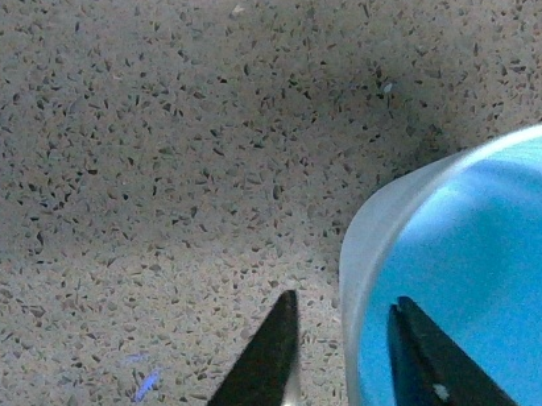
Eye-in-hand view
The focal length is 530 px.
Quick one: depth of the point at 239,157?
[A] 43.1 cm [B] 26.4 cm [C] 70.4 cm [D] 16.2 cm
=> [D] 16.2 cm
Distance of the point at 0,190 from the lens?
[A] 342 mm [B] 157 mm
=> [B] 157 mm
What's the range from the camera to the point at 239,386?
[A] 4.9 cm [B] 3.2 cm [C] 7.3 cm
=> [C] 7.3 cm
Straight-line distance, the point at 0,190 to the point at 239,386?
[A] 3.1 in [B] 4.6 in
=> [B] 4.6 in
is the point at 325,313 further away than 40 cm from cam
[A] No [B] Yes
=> [A] No
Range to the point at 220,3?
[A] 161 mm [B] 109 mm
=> [A] 161 mm
